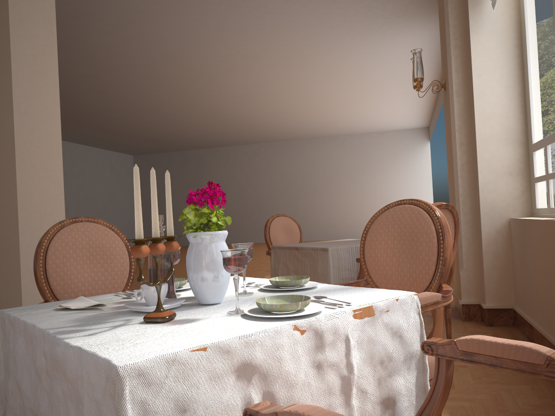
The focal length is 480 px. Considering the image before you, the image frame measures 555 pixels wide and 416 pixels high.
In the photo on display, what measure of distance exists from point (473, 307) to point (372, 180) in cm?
1465

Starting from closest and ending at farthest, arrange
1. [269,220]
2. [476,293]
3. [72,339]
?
[72,339], [476,293], [269,220]

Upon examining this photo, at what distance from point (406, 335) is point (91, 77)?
10.1 m

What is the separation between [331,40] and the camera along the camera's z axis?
27.9 ft

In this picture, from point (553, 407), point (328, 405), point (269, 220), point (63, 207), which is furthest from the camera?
point (63, 207)

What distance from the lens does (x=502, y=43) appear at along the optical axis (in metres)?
3.55

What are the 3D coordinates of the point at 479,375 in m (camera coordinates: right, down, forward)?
(1.07, 0.85, 2.53)

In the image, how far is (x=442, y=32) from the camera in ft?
13.5

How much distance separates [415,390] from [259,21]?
7271 mm

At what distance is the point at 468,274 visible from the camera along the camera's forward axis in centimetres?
378

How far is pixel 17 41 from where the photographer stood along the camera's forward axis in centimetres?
472

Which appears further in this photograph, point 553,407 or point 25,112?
point 25,112

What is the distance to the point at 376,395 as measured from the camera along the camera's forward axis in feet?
3.51

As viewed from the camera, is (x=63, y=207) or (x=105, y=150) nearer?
(x=63, y=207)

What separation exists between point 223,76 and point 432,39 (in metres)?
4.24

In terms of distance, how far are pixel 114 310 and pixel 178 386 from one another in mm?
486

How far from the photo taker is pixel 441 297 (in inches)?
59.8

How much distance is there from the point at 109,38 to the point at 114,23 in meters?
0.64

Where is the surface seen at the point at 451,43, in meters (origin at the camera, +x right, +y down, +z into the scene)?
(1.38, -1.36, 3.81)

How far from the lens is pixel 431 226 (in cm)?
173

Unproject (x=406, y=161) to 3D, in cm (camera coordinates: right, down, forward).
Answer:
(478, -196, 1783)

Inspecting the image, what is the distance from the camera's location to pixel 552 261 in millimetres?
2547

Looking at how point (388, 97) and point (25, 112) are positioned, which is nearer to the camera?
point (25, 112)
